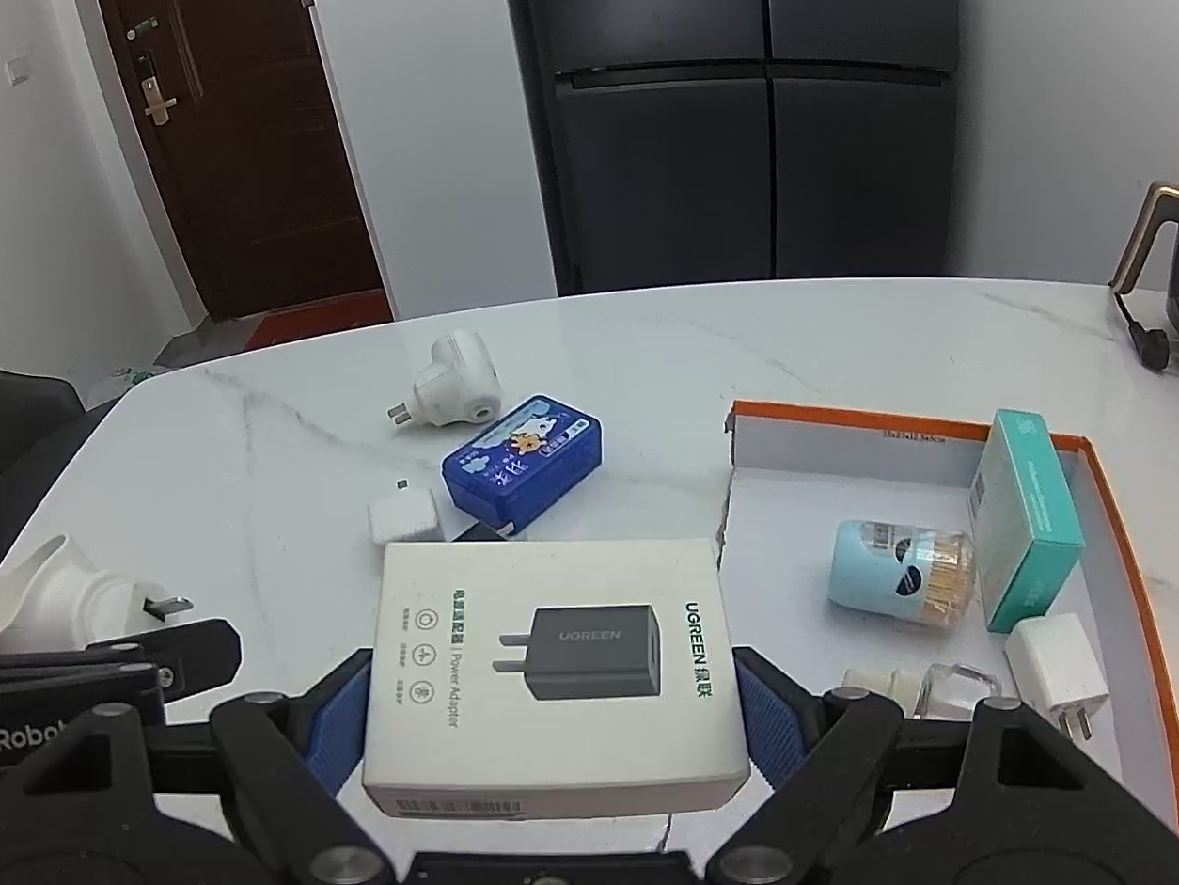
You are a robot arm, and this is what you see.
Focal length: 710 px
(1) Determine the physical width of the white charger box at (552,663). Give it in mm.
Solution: 66 mm.
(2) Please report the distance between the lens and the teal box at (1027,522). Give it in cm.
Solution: 27.1 cm.
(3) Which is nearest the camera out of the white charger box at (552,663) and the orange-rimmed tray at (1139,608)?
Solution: The white charger box.
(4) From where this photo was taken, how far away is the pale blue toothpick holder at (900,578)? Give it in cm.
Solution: 30.0 cm.
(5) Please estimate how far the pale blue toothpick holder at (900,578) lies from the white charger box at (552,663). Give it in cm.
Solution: 24.0 cm.
